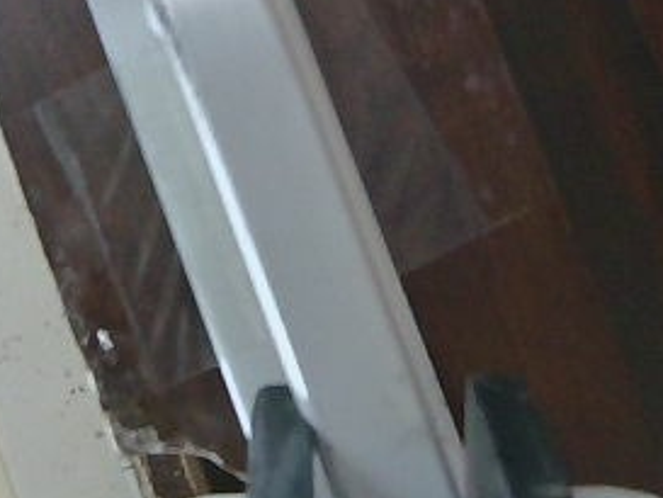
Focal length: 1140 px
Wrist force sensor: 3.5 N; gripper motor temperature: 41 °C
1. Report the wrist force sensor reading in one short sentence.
The wrist force sensor reads 3.5 N.
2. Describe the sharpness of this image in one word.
Blurry
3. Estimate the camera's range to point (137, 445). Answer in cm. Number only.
19.1
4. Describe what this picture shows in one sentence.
A close-up view shows a long, smooth silvery object between two dark gripper fingers, above a dark brown surface with clear film-like patches and a pale strip at the left edge.
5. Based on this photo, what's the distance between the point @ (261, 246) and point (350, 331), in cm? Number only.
1.6
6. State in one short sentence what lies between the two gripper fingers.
A long silvery bar-like object is between the two gripper fingers.
